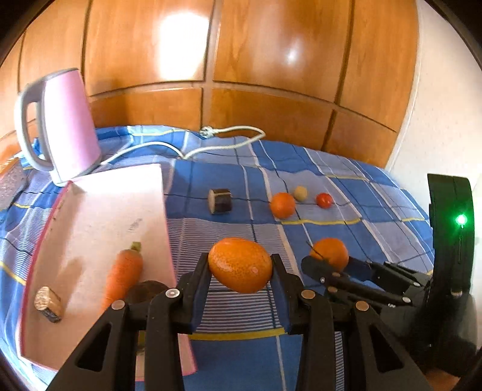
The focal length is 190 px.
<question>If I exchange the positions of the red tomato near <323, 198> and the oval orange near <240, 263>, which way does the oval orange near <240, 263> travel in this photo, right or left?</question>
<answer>right</answer>
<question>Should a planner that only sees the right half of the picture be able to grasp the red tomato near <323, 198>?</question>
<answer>yes</answer>
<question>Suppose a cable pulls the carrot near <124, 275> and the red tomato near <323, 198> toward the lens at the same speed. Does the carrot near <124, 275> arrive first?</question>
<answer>yes</answer>
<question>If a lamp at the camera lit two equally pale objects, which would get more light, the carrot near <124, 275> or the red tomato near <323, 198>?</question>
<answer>the carrot</answer>
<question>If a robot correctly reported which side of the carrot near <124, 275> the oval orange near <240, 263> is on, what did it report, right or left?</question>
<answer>right</answer>
